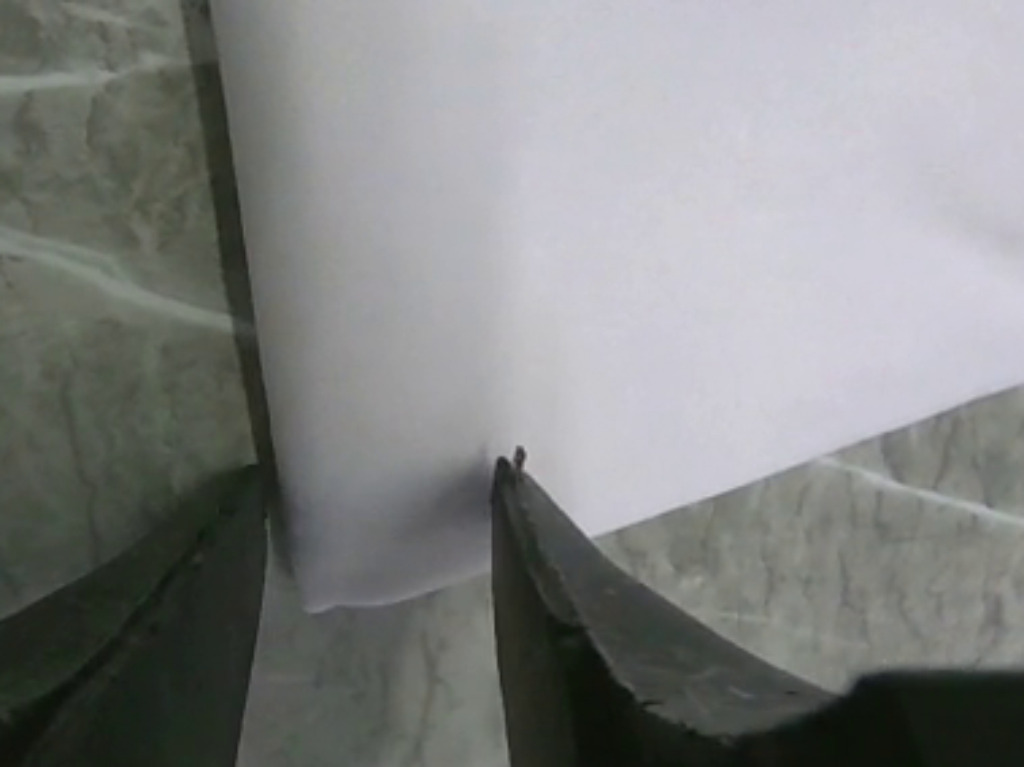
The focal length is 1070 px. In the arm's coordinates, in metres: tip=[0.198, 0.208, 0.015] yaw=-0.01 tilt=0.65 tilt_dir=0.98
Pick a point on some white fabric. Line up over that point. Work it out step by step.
White fabric: pixel (733, 95)
Going straight down, the gripper lands at: (369, 490)
Offset right in the image ~ 0.055 m
Offset up in the image ~ 0.053 m
Image right, in the arm's axes = (cos(yaw), sin(yaw)) = (cos(-0.01), sin(-0.01)) = (1.000, -0.010)
Image up, in the arm's axes = (-sin(yaw), cos(yaw)) = (0.010, 1.000)
Move = offset right * image right + offset up * image up = 0.055 * (1.000, -0.010) + 0.053 * (0.010, 1.000) = (0.056, 0.052) m
Target = tip + move = (0.198, 0.208) + (0.056, 0.052) = (0.254, 0.260) m
Distance to move = sqrt(0.056**2 + 0.052**2) = 0.076 m
Lined up to begin with (within 0.02 m)? 0.076 >= 0.02, so no
